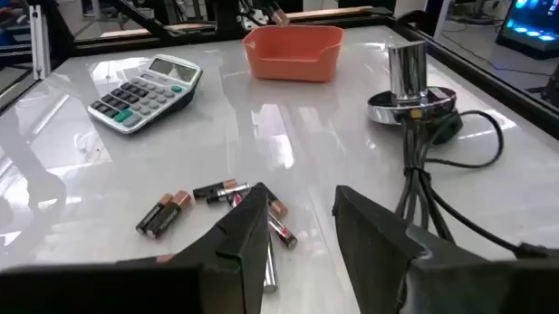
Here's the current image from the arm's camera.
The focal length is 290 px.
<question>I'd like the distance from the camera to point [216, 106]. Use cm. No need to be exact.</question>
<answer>44 centimetres</answer>
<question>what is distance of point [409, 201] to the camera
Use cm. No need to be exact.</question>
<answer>25 centimetres</answer>
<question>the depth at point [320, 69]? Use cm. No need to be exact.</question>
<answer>45 centimetres</answer>
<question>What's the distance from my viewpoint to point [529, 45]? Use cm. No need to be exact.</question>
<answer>257 centimetres</answer>
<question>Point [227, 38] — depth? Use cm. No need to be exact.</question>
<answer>67 centimetres</answer>
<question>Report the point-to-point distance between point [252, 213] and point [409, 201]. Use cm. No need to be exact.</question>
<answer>21 centimetres</answer>
